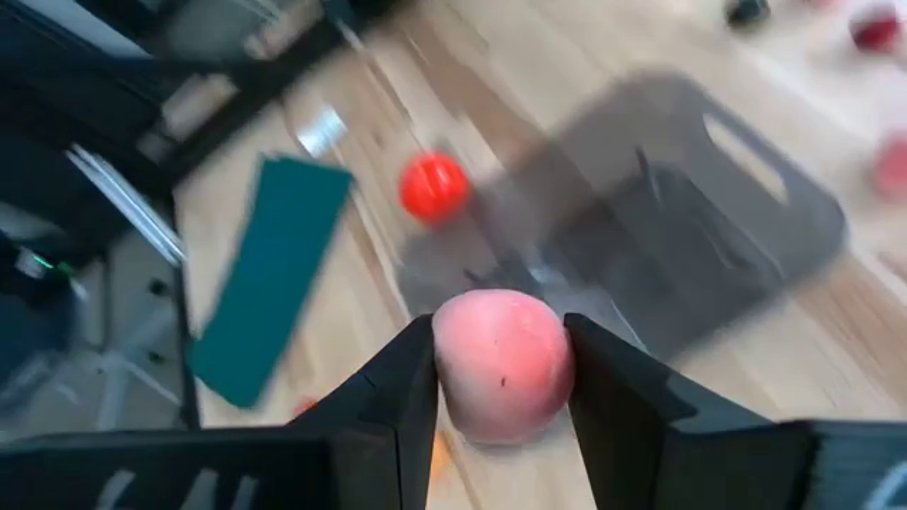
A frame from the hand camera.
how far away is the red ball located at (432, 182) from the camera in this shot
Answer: 35.8 centimeters
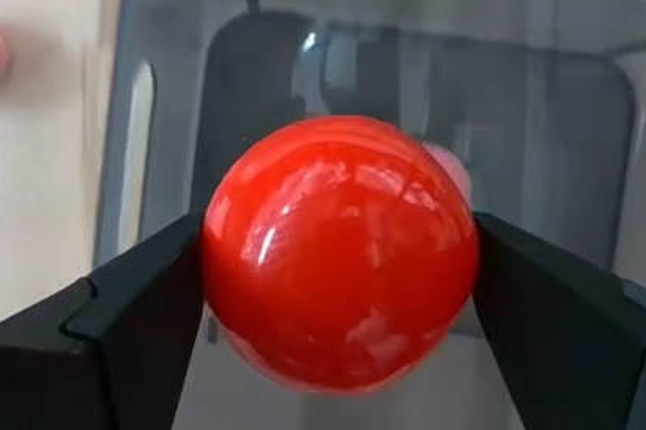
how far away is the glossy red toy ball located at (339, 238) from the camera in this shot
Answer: 8.7 centimeters
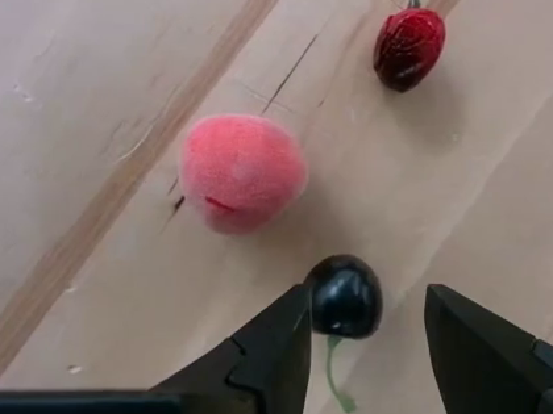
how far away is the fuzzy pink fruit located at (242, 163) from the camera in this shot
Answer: 10.4 centimeters
